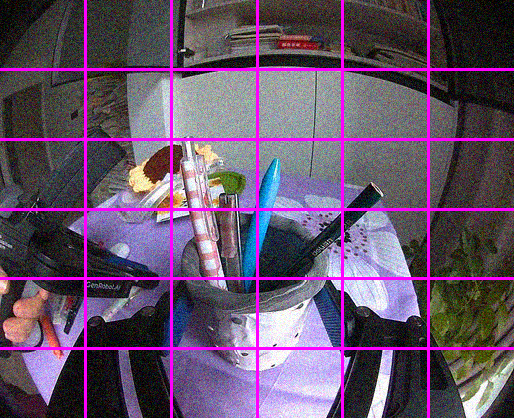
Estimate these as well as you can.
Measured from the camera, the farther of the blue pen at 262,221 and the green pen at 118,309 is the green pen.
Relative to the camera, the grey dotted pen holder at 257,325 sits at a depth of 74 mm.
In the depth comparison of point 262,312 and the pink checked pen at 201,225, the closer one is point 262,312.
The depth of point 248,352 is 95 mm.
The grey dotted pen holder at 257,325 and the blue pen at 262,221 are 54 mm apart.
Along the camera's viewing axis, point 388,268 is 201 mm out.
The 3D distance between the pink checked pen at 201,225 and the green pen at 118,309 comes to 158 mm.
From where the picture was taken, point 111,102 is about 753 mm away.
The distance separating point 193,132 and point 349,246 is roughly 693 mm.
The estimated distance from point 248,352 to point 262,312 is 50 mm.
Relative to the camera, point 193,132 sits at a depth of 695 mm.
